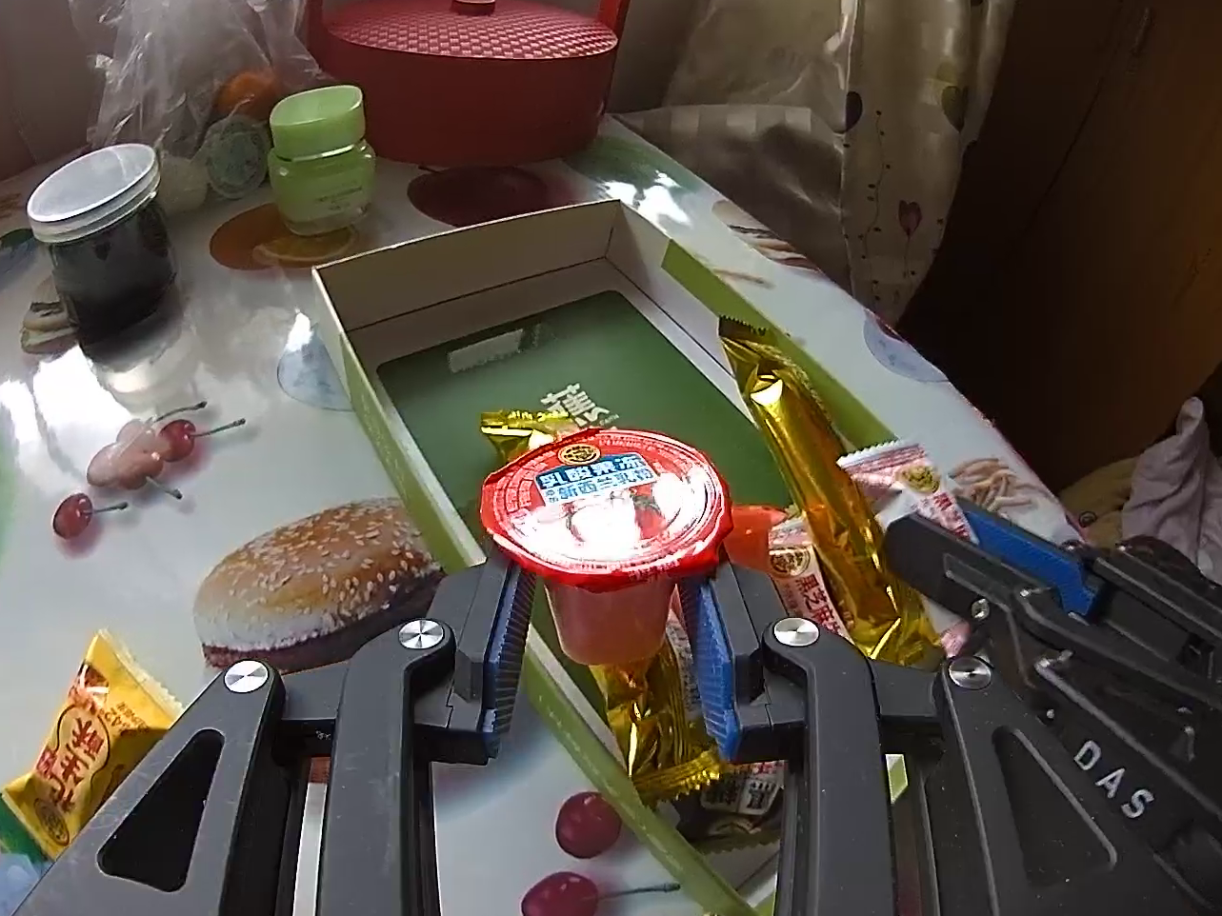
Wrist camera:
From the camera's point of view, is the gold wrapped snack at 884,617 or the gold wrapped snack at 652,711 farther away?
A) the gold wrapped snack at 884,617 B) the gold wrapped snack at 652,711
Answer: A)
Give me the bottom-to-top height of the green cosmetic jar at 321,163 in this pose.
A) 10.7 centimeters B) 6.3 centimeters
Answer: B)
